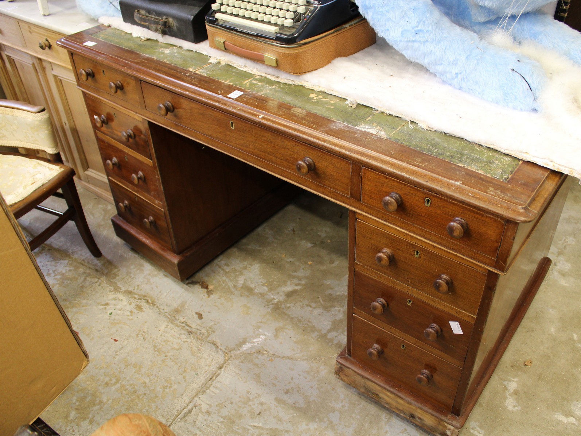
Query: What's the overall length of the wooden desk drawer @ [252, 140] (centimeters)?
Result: 56 cm
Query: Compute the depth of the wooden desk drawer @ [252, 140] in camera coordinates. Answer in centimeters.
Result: 177 cm
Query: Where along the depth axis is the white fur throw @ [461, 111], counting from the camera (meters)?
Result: 1.67 m
